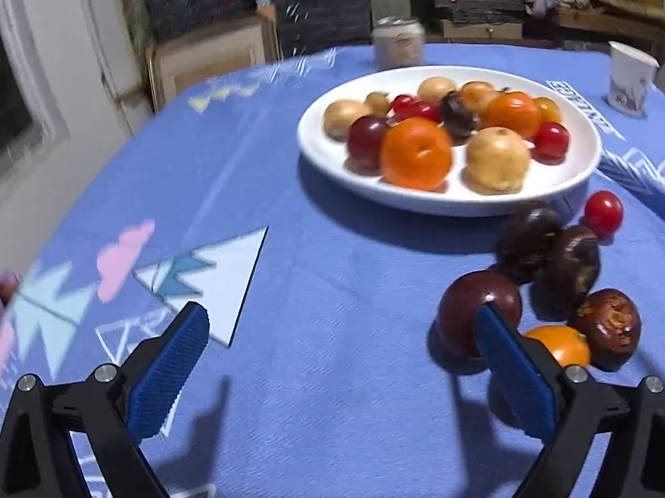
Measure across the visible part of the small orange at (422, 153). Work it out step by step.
Real size ≈ 4.5 cm
Endpoints: (381, 147), (452, 159)
Apparent size = √((452 − 381)² + (159 − 147)²) = 72 px
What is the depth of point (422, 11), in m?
1.165
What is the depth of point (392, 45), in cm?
34.1
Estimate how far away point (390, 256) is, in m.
0.187
